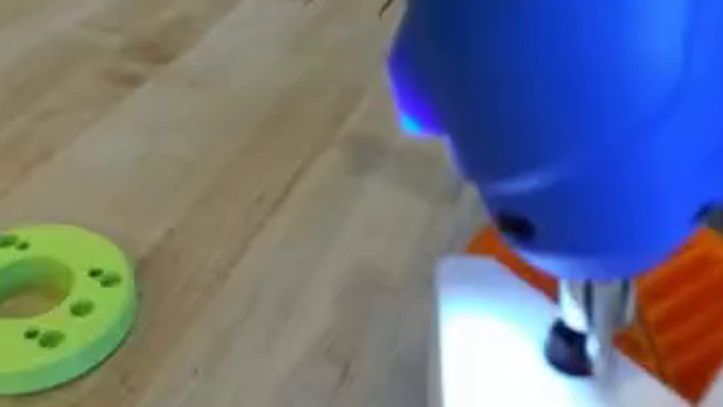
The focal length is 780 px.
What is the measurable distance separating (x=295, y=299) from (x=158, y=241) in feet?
0.268

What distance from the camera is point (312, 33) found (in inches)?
23.70

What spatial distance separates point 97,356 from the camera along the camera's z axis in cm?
34.3

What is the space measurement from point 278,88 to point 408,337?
0.231 m

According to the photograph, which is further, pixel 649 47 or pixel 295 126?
pixel 295 126

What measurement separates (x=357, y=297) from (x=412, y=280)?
31 millimetres

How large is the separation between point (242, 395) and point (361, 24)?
1.187ft

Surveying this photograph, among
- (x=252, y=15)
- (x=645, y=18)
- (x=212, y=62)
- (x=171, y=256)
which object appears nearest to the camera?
(x=645, y=18)

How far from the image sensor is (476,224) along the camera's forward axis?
439 millimetres

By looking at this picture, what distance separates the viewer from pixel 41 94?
20.03 inches

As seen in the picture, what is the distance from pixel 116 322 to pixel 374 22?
0.361 metres

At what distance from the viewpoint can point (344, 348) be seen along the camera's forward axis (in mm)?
363

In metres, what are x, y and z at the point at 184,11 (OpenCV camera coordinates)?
(-0.140, -0.152, 0.615)

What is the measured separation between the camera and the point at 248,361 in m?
0.354

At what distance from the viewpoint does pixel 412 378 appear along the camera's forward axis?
353 millimetres

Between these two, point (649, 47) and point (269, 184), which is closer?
point (649, 47)

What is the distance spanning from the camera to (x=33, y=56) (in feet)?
1.783

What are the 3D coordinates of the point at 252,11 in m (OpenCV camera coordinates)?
(-0.087, -0.155, 0.624)

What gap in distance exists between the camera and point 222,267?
39.8cm

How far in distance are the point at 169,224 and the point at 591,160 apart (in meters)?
0.334

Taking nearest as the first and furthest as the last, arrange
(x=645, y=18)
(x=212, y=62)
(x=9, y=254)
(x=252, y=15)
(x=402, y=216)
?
(x=645, y=18) < (x=9, y=254) < (x=402, y=216) < (x=212, y=62) < (x=252, y=15)

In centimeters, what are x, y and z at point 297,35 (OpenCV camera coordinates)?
(-4.9, -13.0, 59.7)

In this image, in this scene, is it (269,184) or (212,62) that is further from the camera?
(212,62)
